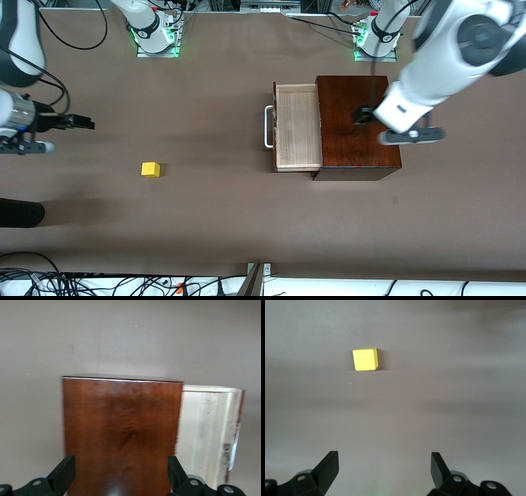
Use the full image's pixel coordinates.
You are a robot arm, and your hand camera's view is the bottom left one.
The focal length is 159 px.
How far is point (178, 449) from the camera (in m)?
0.46
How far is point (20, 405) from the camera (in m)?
0.55
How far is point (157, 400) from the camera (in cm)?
34.0
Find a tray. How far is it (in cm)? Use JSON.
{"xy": [208, 430], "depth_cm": 45.6}
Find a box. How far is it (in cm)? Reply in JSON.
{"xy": [122, 430], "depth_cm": 35.2}
